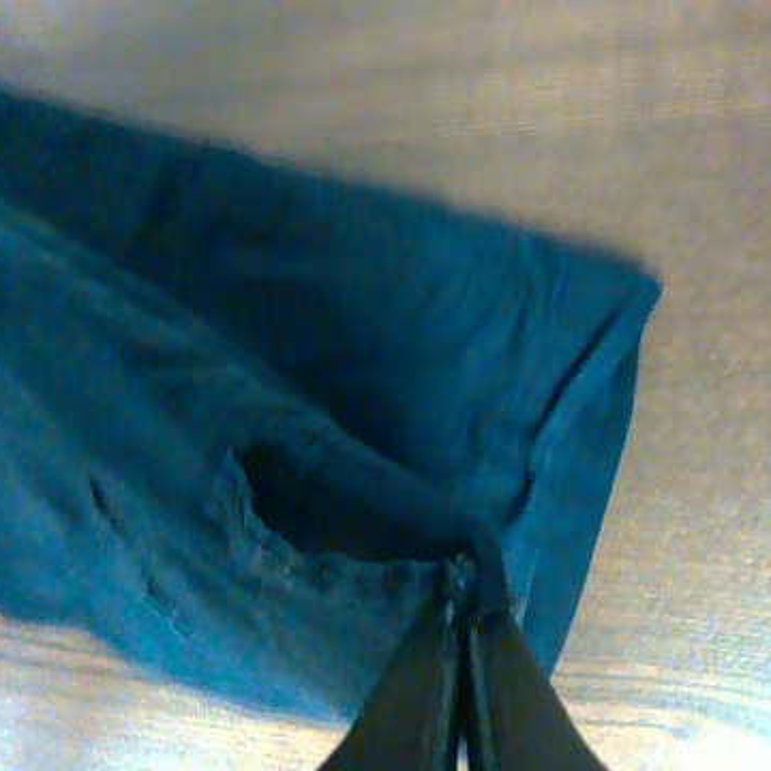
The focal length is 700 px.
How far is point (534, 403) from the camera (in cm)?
31.6
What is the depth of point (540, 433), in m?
0.312
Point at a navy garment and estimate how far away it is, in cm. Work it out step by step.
Pixel: (326, 324)
Edge pixels: (105, 639), (241, 153)
Span in the image = √((241 − 105)² + (639 − 153)²) = 505 px
Physical span ≈ 25.9 cm
Distance from the camera = focal length × physical span ÷ span in the image = 700 × 25.9 ÷ 505 = 35.9 cm
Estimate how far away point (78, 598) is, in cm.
34.3
